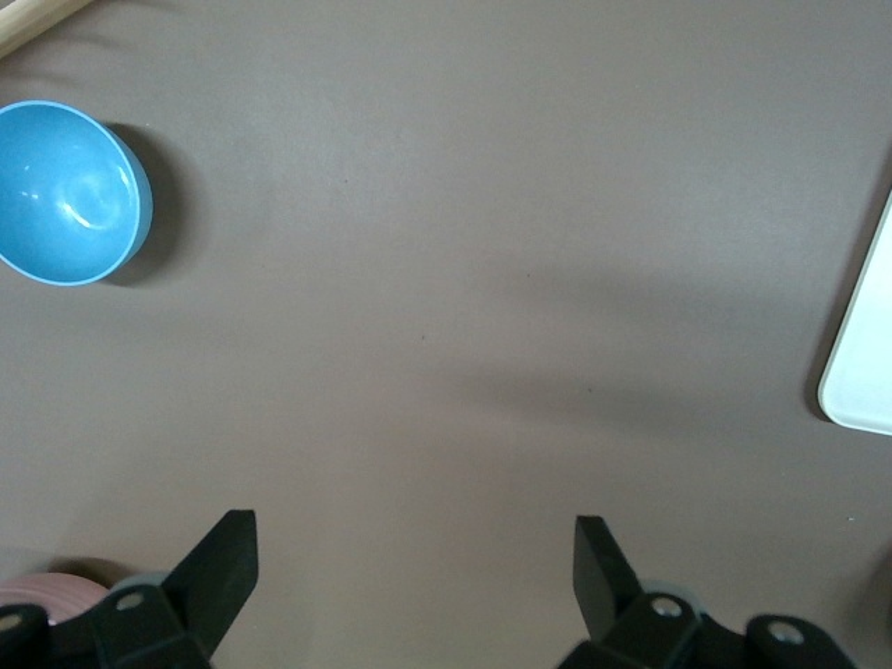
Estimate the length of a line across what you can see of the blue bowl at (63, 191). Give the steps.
Real span ≈ 13.1 cm
Opposite edges: (76, 110), (76, 285)
Apparent span = 285 - 110 = 175 px
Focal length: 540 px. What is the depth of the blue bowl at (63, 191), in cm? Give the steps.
Distance from the camera = focal length * real span / apparent span = 540 * 13.1 / 175 = 40.4 cm
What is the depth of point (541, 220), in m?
0.453
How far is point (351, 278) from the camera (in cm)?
46.7
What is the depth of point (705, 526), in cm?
51.3
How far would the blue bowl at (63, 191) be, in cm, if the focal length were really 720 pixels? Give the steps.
Distance from the camera = focal length * real span / apparent span = 720 * 13.1 / 175 = 53.9 cm
